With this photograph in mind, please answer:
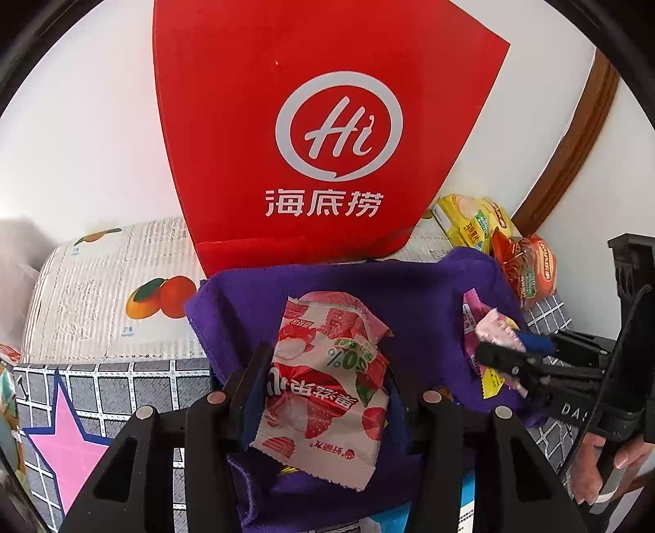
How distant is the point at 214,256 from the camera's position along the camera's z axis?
0.21 meters

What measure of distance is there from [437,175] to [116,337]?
0.33m

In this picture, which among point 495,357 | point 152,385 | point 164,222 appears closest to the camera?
point 495,357

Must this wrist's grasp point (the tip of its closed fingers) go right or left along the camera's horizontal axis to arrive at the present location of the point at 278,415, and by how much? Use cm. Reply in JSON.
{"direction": "left", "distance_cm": 1.7}

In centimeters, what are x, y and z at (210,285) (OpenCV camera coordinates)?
(-9.2, 0.1, 19.2)

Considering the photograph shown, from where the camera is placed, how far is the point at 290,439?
86 mm

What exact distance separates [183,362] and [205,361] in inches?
0.80

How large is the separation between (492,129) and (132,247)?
539 mm

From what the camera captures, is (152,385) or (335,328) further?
(152,385)

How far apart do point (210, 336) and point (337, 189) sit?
146 millimetres

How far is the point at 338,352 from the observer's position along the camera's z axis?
9.4 centimetres

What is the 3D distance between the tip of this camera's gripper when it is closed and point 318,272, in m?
0.10

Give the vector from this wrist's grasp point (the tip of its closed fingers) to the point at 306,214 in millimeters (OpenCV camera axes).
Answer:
(-13, -91, 68)

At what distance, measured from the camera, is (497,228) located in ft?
0.95

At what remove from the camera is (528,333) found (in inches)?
6.15

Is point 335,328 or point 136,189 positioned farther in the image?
point 136,189

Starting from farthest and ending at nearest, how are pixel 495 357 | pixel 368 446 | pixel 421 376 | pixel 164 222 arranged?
pixel 164 222 → pixel 421 376 → pixel 495 357 → pixel 368 446

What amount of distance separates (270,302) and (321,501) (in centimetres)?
17.2

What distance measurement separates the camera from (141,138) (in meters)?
0.18

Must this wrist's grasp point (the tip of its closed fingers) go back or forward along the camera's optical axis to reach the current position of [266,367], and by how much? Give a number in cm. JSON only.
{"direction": "back", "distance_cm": 3.4}

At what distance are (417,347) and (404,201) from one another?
139 millimetres

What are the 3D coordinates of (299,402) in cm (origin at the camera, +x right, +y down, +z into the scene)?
(-0.9, 4.4, 8.7)

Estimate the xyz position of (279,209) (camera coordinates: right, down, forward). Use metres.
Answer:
(-0.034, -0.058, 0.188)

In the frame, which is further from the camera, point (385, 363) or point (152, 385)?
point (152, 385)

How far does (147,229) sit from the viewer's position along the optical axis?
25.5 centimetres

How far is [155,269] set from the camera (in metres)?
0.23

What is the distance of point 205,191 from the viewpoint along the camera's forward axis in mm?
155
